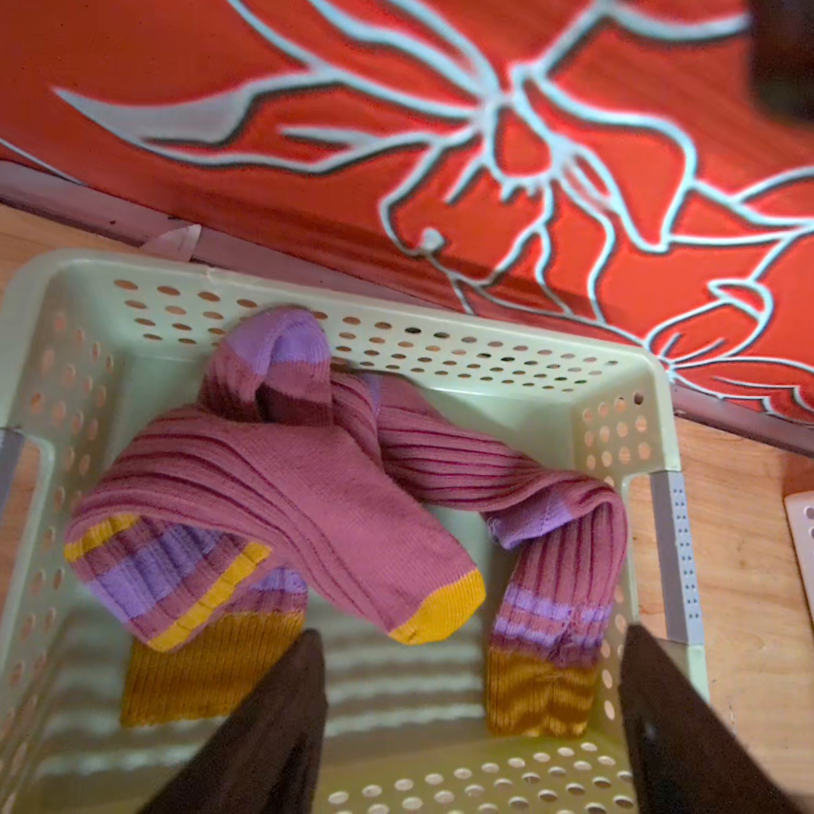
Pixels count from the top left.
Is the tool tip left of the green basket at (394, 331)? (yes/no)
No

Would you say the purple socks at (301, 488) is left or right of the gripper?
Left, judging by the image.

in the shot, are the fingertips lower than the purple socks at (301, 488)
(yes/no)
Yes.

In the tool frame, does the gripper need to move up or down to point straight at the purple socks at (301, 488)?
You'd move down.

